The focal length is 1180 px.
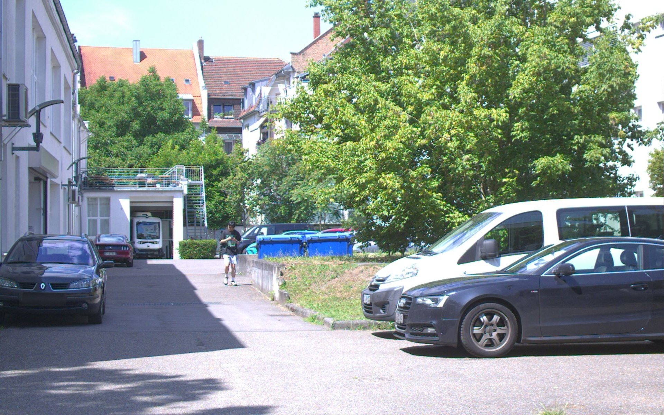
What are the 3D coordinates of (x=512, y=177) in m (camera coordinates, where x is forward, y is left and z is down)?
(25.10, -3.88, -0.54)

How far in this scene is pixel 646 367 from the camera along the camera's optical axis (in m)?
12.6

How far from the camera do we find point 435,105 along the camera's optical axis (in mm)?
25738

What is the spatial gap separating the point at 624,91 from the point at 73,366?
14.1 m

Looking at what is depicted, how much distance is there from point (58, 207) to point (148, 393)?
89.9ft

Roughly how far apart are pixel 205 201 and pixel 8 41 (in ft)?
167

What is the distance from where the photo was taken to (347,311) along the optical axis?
20.9 m

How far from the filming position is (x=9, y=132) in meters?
23.1

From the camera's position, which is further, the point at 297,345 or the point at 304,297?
the point at 304,297

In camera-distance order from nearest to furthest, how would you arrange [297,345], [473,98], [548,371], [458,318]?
[548,371] < [458,318] < [297,345] < [473,98]

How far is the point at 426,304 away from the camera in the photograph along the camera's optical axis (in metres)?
13.3

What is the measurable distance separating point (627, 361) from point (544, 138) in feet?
34.8

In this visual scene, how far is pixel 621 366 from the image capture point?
1280cm

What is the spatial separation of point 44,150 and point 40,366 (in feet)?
61.8

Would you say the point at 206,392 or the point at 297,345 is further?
the point at 297,345

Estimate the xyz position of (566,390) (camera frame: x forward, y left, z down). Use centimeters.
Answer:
(1059, -211, 166)

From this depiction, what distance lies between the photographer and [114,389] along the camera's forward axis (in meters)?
10.9

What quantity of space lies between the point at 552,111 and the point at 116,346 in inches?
466

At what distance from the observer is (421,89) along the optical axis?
24724mm

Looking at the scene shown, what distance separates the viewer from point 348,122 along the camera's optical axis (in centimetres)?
2760

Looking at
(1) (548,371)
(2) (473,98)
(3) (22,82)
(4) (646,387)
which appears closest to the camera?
(4) (646,387)

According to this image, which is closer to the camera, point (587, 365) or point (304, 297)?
point (587, 365)

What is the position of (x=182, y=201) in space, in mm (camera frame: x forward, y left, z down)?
(67655, 8406, -112)
